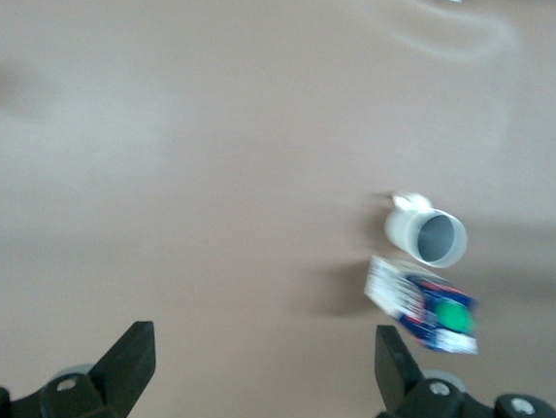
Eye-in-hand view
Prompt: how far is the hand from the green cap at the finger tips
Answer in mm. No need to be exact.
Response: 368 mm

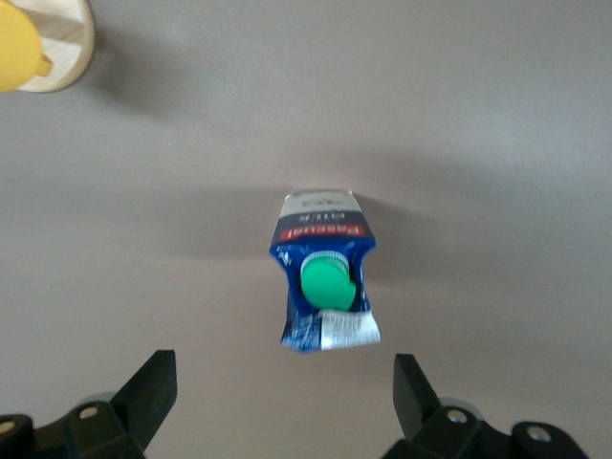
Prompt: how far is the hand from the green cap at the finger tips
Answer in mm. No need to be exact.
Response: 69 mm

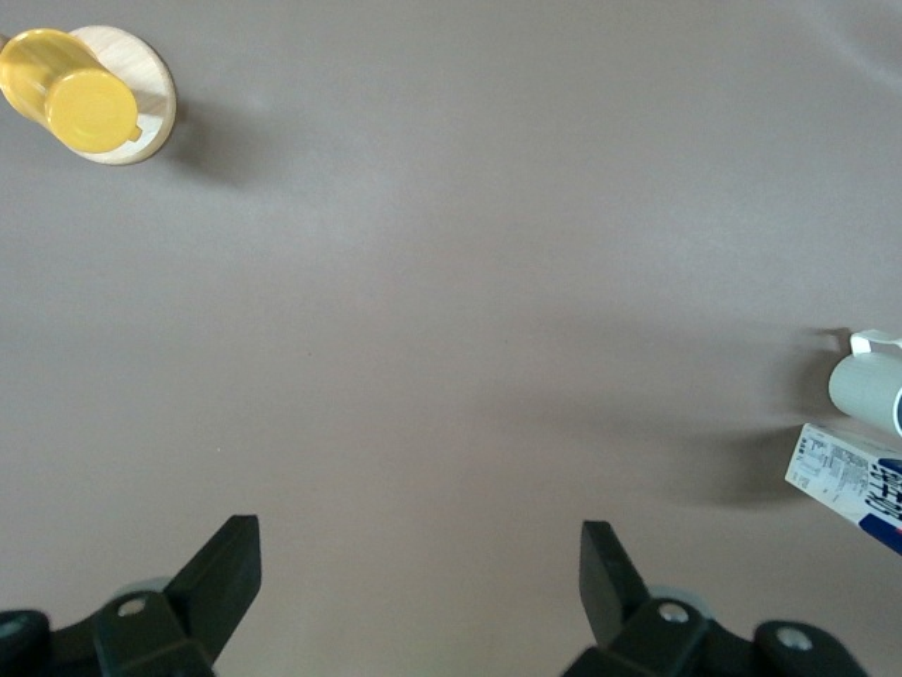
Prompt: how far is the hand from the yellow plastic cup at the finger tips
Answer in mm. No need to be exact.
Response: 446 mm

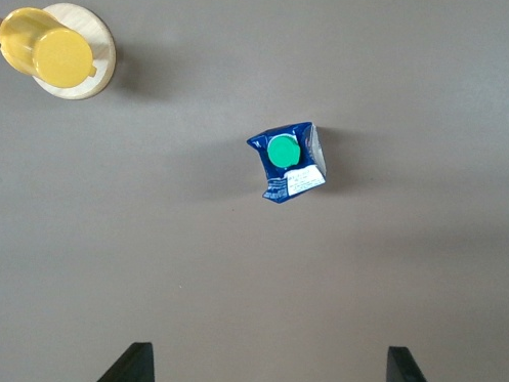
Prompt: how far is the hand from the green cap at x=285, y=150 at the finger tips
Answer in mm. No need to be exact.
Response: 258 mm

